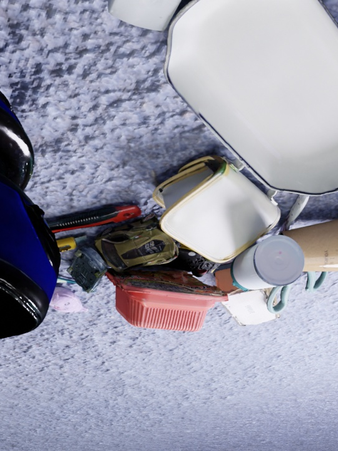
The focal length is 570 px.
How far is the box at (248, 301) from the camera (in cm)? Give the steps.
Edges: (227, 268), (247, 325)
Real size across the line of sight ≈ 10.9 cm
Size in pixels = √((247 − 227)² + (325 − 268)²) = 60 px
Depth = focal length × real size / size in pixels = 570 × 10.9 / 60 = 103.5 cm
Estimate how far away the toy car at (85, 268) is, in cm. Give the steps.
Edges: (75, 252), (99, 283)
Real size across the line of sight ≈ 6.1 cm
Size in pixels = √((99 − 75)² + (283 − 252)²) = 39 px
Depth = focal length × real size / size in pixels = 570 × 6.1 / 39 = 89.2 cm
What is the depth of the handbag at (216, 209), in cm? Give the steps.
Edges: (173, 175), (250, 245)
Real size across the line of sight ≈ 13.7 cm
Size in pixels = √((250 − 173)² + (245 − 175)²) = 104 px
Depth = focal length × real size / size in pixels = 570 × 13.7 / 104 = 75.1 cm
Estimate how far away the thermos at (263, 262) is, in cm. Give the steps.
Edges: (232, 262), (304, 262)
Real size across the line of sight ≈ 10.6 cm
Size in pixels = 304 − 232 = 72 px
Depth = focal length × real size / size in pixels = 570 × 10.6 / 72 = 83.9 cm
